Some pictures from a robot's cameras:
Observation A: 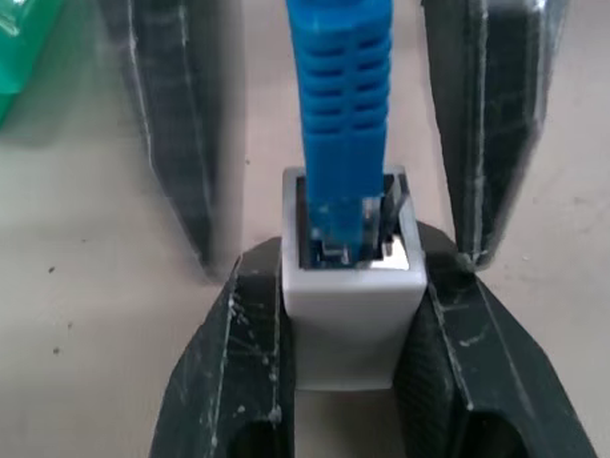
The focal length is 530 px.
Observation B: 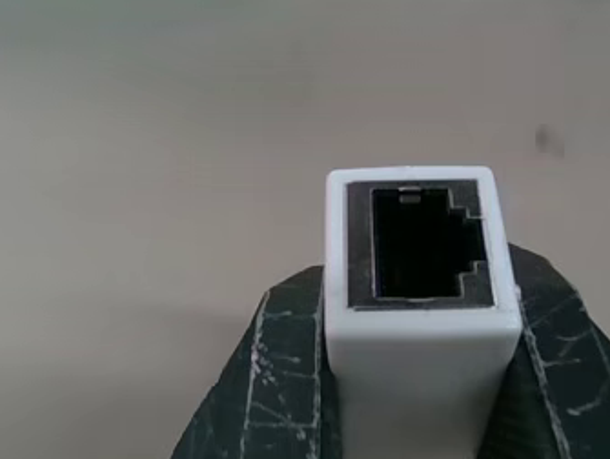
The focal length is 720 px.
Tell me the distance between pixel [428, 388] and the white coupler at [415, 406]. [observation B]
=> About 0.3 cm
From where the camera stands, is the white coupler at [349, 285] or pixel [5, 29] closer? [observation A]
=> The white coupler at [349, 285]
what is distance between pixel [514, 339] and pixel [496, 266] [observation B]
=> About 0.8 cm
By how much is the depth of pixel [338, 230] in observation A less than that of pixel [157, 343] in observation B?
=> 4.9 cm
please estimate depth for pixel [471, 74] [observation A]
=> About 6.1 cm
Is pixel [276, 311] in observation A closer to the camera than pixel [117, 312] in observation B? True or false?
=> True
